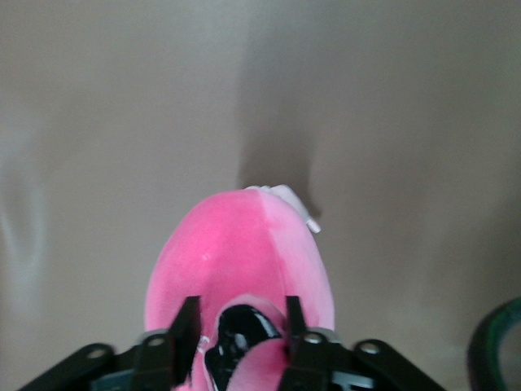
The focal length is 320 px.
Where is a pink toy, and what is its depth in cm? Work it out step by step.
Position in the image: (242, 252)
Endpoints: (148, 289), (330, 289)
Apparent span = 330 − 148 = 182 px
Actual span ≈ 10.3 cm
Distance from the camera = focal length × actual span / apparent span = 320 × 10.3 / 182 = 18.1 cm
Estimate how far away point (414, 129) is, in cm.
53.5
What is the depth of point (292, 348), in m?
0.12
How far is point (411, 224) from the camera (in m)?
0.59
